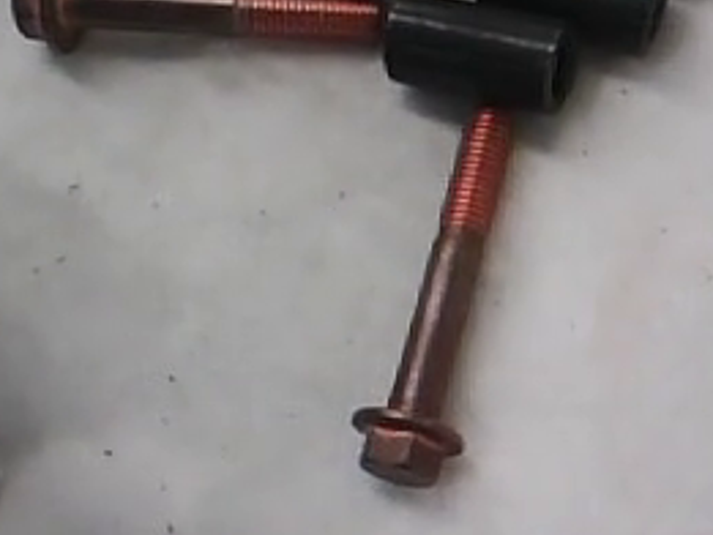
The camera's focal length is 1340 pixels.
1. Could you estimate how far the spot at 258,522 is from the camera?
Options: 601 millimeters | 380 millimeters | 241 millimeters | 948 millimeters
241 millimeters
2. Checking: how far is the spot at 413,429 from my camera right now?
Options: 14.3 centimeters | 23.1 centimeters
23.1 centimeters
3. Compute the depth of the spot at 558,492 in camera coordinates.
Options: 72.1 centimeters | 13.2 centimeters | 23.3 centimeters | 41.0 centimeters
23.3 centimeters
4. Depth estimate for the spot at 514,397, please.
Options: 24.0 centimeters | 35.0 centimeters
24.0 centimeters
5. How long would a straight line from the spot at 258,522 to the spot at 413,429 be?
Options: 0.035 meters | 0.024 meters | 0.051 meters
0.035 meters
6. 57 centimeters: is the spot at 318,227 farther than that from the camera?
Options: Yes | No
No
